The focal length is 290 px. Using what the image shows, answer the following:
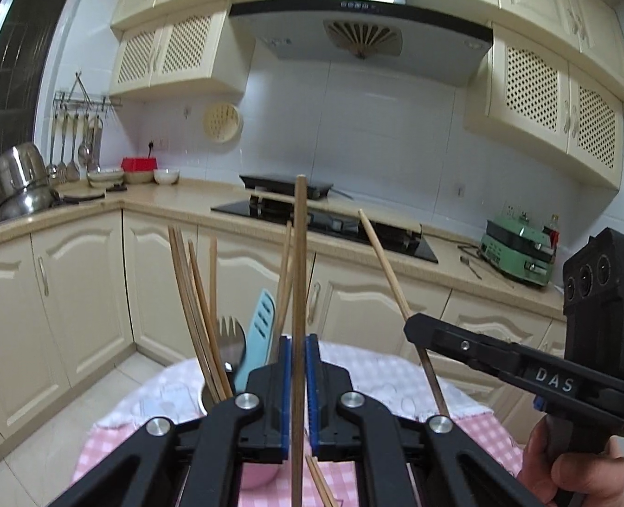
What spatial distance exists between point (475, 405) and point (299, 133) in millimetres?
1288

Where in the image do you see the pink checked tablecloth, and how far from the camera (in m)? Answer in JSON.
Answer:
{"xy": [273, 501], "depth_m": 0.198}

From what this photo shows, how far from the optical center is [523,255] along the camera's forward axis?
0.773 metres

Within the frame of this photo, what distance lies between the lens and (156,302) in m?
1.053

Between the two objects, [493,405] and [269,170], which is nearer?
[493,405]

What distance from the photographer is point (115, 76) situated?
1.109 m

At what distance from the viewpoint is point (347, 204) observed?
3.331 ft

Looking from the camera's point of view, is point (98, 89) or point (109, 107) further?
point (109, 107)

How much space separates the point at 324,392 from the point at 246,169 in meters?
1.454

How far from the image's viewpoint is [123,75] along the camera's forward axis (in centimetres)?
109.7

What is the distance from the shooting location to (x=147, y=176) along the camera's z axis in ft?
4.604

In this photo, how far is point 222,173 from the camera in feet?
4.760

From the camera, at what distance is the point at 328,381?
0.296ft

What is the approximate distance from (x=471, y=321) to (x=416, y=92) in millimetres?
1011

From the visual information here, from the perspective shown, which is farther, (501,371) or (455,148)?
(455,148)

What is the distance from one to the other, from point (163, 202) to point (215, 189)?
450 millimetres

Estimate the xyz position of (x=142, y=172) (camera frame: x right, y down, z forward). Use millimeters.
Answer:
(-949, -476, 1371)

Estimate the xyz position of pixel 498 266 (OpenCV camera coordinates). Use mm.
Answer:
(659, 32, 853)
